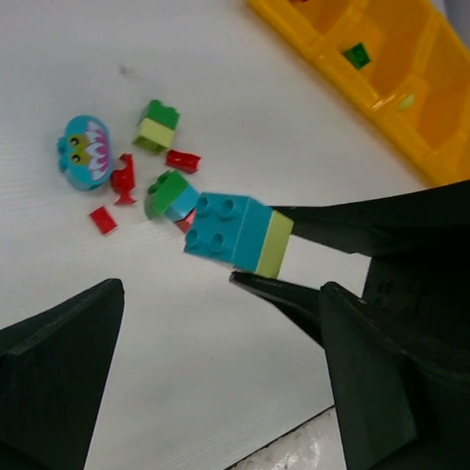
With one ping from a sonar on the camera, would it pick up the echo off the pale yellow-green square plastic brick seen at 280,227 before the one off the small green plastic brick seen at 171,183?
yes
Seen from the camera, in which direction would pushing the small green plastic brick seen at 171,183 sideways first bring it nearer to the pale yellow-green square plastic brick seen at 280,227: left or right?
right
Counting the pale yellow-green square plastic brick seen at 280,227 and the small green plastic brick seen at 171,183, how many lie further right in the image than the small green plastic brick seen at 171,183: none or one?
one
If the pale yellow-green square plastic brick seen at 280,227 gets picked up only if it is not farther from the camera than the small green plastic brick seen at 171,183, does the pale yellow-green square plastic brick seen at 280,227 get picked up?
yes
